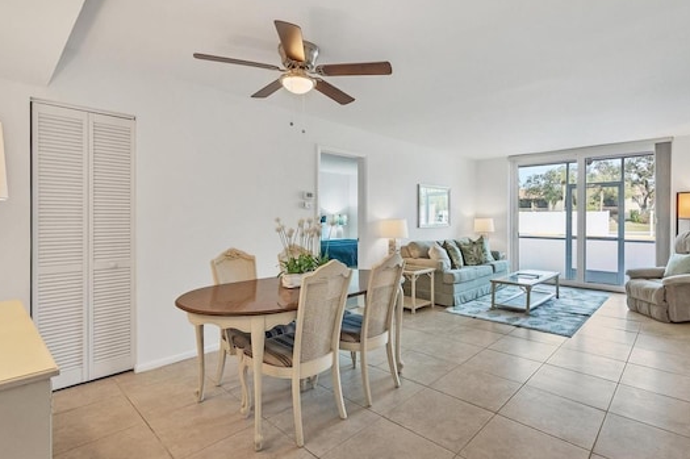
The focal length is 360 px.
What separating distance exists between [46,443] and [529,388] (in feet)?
9.38

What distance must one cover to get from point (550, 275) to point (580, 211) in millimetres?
1944

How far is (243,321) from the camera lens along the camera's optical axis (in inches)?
81.7

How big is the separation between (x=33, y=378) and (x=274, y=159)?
315 cm

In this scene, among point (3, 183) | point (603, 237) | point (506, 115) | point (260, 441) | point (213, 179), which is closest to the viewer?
point (3, 183)

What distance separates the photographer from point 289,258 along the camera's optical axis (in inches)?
108

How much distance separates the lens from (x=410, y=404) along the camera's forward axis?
2554mm

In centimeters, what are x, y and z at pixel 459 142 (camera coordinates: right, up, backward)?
(195, 148, -599)

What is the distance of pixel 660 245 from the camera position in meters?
5.57

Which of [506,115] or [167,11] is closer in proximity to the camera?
[167,11]

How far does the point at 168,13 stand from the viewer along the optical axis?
2246 millimetres

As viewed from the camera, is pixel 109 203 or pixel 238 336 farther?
pixel 109 203

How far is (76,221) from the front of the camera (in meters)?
2.94

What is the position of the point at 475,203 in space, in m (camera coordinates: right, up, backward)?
(2.88, 0.59, -7.80)

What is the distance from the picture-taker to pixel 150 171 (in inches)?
127

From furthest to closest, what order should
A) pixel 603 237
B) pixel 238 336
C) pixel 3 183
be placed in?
pixel 603 237 > pixel 238 336 > pixel 3 183

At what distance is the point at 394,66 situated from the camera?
2.92 metres

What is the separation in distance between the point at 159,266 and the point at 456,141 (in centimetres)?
471

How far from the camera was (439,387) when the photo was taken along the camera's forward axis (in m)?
2.79

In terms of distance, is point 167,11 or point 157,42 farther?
point 157,42

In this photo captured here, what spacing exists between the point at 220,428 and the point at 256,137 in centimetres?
275

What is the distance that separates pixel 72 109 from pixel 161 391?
2.29 m

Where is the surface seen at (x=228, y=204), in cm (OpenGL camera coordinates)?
(-118, 26, -371)
